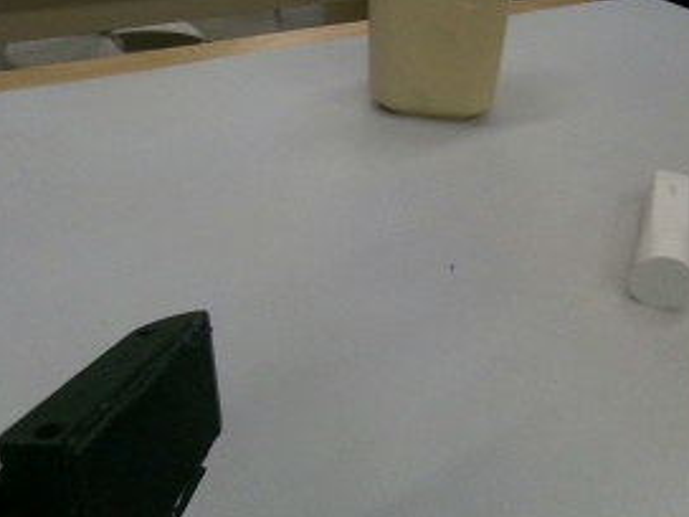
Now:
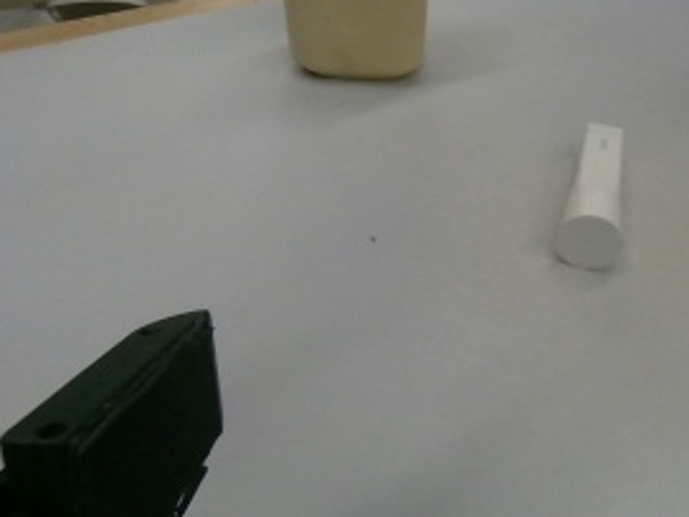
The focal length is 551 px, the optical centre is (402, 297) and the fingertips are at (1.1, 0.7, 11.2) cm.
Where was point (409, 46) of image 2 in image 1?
[482, 88]
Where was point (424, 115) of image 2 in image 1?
[495, 153]
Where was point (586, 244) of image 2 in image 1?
[660, 284]
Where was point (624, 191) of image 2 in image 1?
out of view
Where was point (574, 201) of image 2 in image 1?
[647, 243]
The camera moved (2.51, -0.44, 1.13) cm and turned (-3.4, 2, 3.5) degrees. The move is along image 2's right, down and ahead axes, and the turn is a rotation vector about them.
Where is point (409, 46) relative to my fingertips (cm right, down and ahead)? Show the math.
Match in image 1: (482, 88)
Lens distortion: small
With the camera's turn undone = (482, 88) rotated by (3.4, -2, -3.5) degrees = (450, 47)
Parallax in x = 450 − 409 = 41 px
Pixels from centre = 450 − 402 = 48 px
Depth = (focal length × move right − pixels from centre × move ahead) ÷ parallax = (551 × 2.51 − 48 × 1.13) ÷ 41 = (1383.01 − 54.24) ÷ 41 = 1328.77 ÷ 41 = 32.4 cm
Right of the camera = (x − centre x) × depth ÷ focal length = (409 − 402) × 32.4 ÷ 551 = 0.4 cm
Down from the camera = (y − centre y) × depth ÷ focal length = (46 − 297) × 32.4 ÷ 551 = -14.8 cm
From the fingertips = (right, down, depth) − fingertips = (0.4, -14.8, 32.4) − (1.1, 0.7, 11.2) = (-0.7, -15.5, 21.2) cm
Between the fingers? no
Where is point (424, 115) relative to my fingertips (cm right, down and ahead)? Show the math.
Match in image 1: (495, 153)
Lens distortion: small
With the camera's turn undone = (495, 153) rotated by (3.4, -2, -3.5) degrees = (467, 113)
Parallax in x = 467 − 424 = 43 px
Pixels from centre = 467 − 402 = 65 px
Depth = (focal length × move right − pixels from centre × move ahead) ÷ parallax = (551 × 2.51 − 65 × 1.13) ÷ 43 = (1383.01 − 73.45) ÷ 43 = 1309.56 ÷ 43 = 30.5 cm
Right of the camera = (x − centre x) × depth ÷ focal length = (424 − 402) × 30.5 ÷ 551 = 1.2 cm
Down from the camera = (y − centre y) × depth ÷ focal length = (115 − 297) × 30.5 ÷ 551 = -10.1 cm
From the fingertips = (right, down, depth) − fingertips = (1.2, -10.1, 30.5) − (1.1, 0.7, 11.2) = (0.1, -10.8, 19.3) cm
Between the fingers? no
